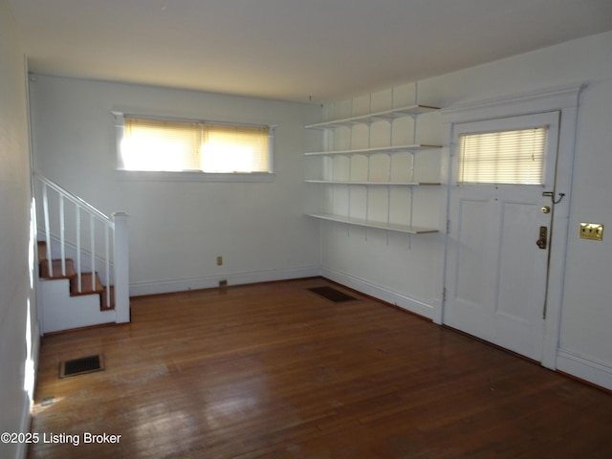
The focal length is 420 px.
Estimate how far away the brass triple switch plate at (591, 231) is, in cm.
306.1
